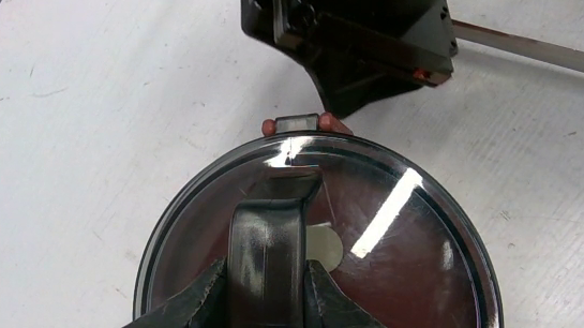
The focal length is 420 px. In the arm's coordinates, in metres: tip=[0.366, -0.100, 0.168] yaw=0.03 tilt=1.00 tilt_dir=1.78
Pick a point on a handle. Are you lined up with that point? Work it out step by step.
Handle: at (267, 253)
Spot straight below the gripper: (269, 270)
Error right in the image ≈ 0.007 m
Error up in the image ≈ 0.005 m
Image right, in the arm's axes = (cos(yaw), sin(yaw)) = (cos(0.03), sin(0.03)) = (1.000, 0.030)
Image up, in the arm's axes = (-sin(yaw), cos(yaw)) = (-0.030, 1.000)
Move = error right * image right + error up * image up = 0.007 * (1.000, 0.030) + 0.005 * (-0.030, 1.000) = (0.007, 0.005) m
Target = tip + move = (0.366, -0.100) + (0.007, 0.005) = (0.373, -0.095) m
Length of the move = sqrt(0.007^2 + 0.005^2) = 0.009 m
Lined up (within 0.02 m)? 0.009 < 0.02, so yes
